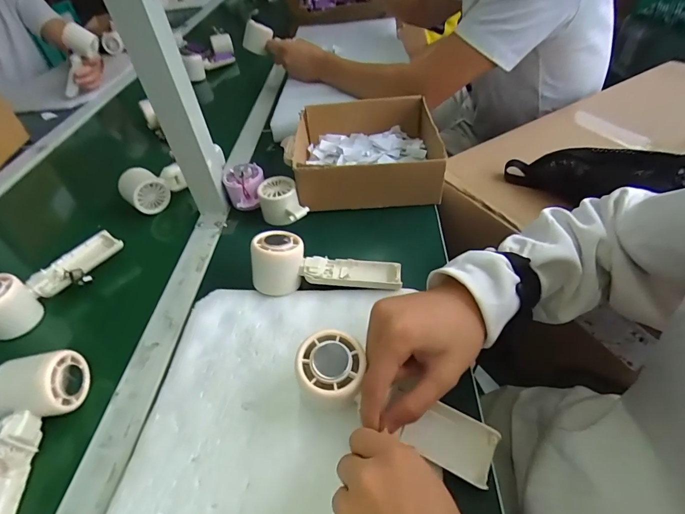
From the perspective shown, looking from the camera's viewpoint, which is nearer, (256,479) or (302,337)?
(256,479)

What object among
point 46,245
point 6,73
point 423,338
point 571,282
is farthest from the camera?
point 6,73

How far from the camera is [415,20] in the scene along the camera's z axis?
1.064 metres

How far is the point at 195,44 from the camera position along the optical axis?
1.092m

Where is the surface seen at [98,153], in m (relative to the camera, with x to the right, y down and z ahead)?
(-0.642, -0.272, 0.999)

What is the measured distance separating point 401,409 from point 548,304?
0.196 metres

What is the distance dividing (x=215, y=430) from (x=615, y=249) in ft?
1.269

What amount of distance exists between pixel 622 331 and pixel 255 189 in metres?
0.472

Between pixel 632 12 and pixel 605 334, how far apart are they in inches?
79.47

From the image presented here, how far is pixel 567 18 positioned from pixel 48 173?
1026mm

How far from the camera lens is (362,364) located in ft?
0.974

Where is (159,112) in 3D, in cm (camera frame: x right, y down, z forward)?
(-21.7, -17.2, 45.1)

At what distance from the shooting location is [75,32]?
81.4cm

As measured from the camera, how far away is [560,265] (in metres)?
0.333

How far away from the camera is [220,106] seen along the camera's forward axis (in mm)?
1097

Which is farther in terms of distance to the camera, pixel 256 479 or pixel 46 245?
pixel 46 245

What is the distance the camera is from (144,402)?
0.353 metres

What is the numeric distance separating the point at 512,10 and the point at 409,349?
1.851 ft

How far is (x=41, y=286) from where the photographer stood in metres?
0.444

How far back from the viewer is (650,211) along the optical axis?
33.1 centimetres

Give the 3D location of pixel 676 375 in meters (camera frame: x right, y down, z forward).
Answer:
(0.253, 0.090, 0.287)

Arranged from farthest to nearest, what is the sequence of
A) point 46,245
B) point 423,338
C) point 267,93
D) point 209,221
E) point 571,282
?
point 267,93 > point 46,245 > point 209,221 > point 571,282 > point 423,338

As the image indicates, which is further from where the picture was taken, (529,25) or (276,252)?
(529,25)
